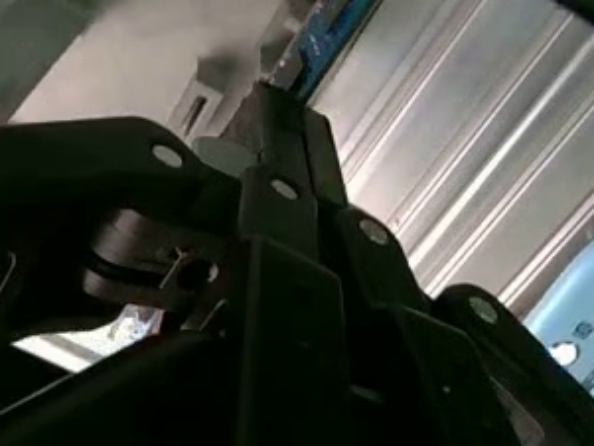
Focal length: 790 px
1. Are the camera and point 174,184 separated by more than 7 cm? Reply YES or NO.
YES
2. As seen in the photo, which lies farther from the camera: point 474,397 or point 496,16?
Point 496,16
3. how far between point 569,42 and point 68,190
33.8 cm
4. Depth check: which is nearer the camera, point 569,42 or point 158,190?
Point 158,190
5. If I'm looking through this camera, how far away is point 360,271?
11.9 cm
